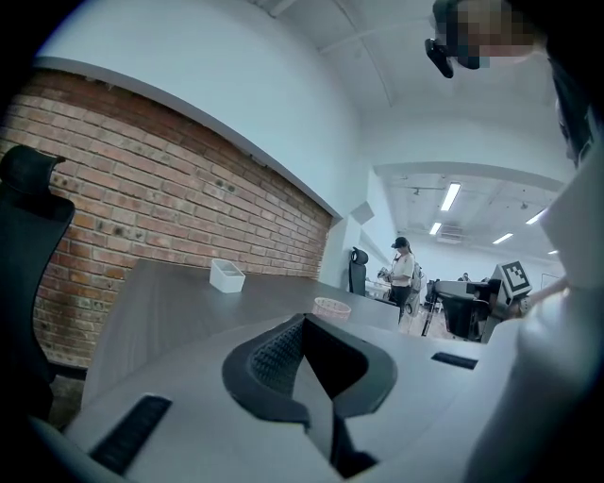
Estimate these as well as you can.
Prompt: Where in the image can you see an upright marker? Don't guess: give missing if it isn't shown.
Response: missing

